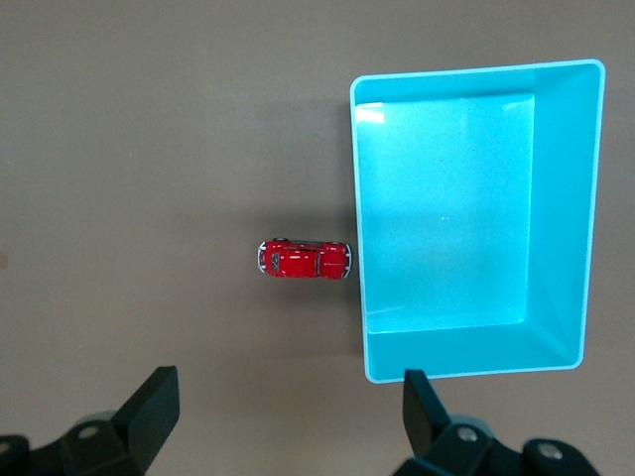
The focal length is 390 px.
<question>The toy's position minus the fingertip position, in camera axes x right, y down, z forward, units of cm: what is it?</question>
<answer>-3.3, -3.7, 29.3</answer>
